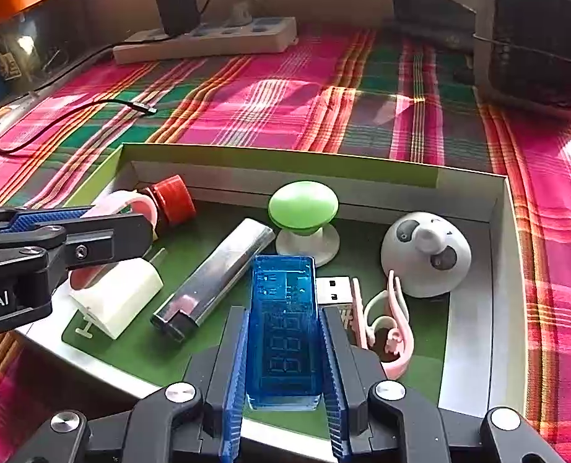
- estimated 3D distance, the pink clip near (390,325) to the blue USB meter near (285,335): 6.2 centimeters
- nearer to lens (the blue USB meter near (285,335) / the pink clip near (390,325)): the blue USB meter
- the white charger block near (117,297) depth value: 16.9 centimeters
- 3D dist the white charger block near (117,297) to the surface at (329,50): 36.3 centimeters
- the surface at (159,314) distance from lens: 17.0 centimeters
- farther from lens, the lighter near (214,282) or the surface at (359,402): the lighter near (214,282)
